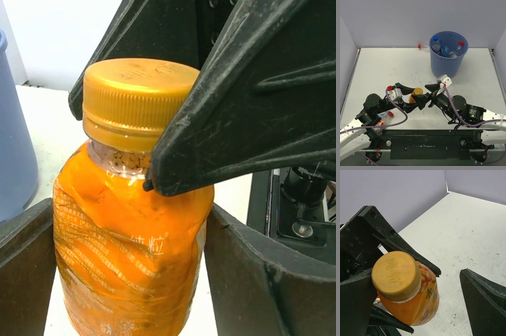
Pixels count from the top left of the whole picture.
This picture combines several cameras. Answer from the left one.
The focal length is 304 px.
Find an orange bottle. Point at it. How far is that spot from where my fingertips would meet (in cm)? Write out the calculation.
Where the fingertips would meet: pixel (130, 206), depth ≈ 14.9 cm
Orange bottle: pixel (125, 266), depth ≈ 9.9 cm
Ahead = object depth - fingertip depth = 9.9 - 14.9 = -5.0 cm
Right of the fingertips ≈ 0.0 cm
Down from the fingertips ≈ 1.4 cm
Total distance = √(ahead² + right² + down²) = √((-5.0)² + 0.0² + 1.4²) = 5.2 cm
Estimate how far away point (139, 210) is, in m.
0.09
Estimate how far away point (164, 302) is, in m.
0.10
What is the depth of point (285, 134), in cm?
8.8
